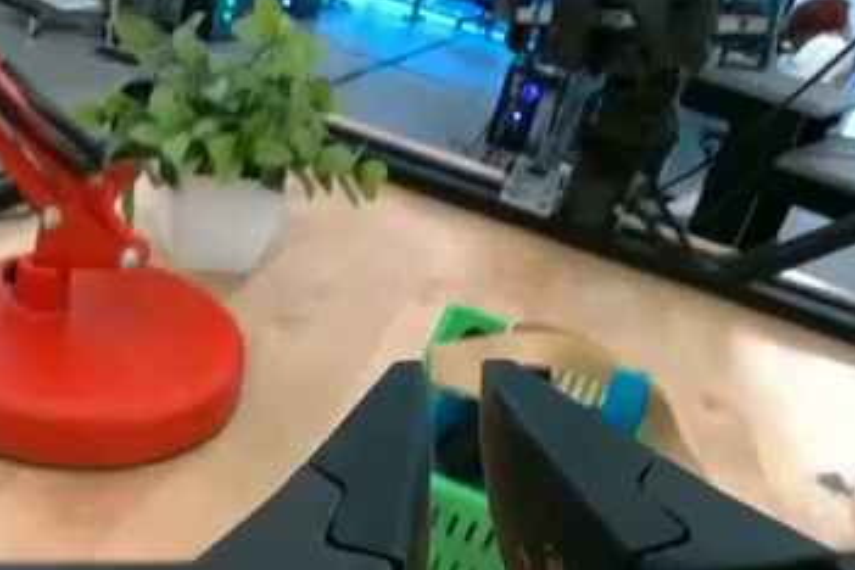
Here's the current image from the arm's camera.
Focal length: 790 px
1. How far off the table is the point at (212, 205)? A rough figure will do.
5 centimeters
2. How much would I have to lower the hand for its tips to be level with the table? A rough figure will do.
18 centimeters
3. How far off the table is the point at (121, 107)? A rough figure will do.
9 centimeters
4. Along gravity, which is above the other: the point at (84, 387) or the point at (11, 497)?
the point at (84, 387)
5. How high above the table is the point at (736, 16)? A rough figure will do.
23 centimeters
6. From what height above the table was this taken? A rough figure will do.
23 centimeters
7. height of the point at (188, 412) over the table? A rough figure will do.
2 centimeters
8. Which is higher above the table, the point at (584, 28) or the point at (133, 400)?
the point at (584, 28)
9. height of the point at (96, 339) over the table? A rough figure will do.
3 centimeters
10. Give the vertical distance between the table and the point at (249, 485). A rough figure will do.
0 centimeters
